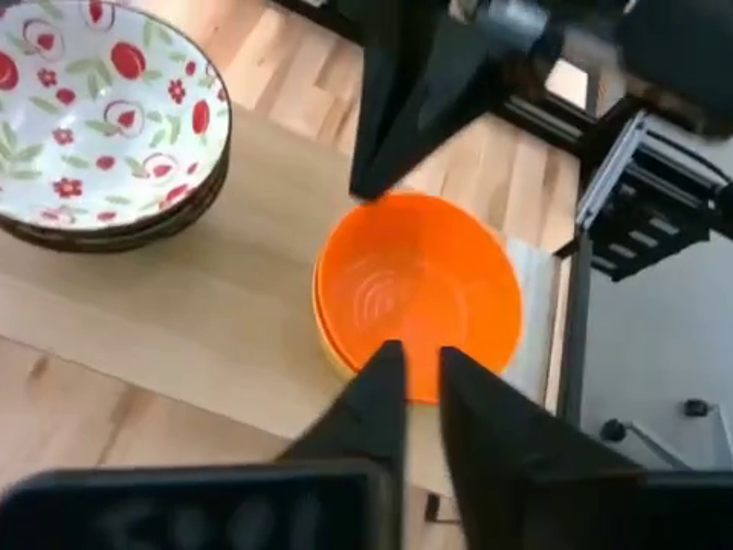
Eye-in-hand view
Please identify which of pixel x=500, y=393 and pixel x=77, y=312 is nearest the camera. Pixel x=500, y=393
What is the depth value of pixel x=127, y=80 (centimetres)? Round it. Around 26 centimeters
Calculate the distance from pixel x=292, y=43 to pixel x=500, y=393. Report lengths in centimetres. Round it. Around 60 centimeters
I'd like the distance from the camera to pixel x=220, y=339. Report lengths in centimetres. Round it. Around 28 centimeters
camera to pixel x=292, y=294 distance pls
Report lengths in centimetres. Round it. Around 31 centimeters
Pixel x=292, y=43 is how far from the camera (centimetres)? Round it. Around 59 centimeters
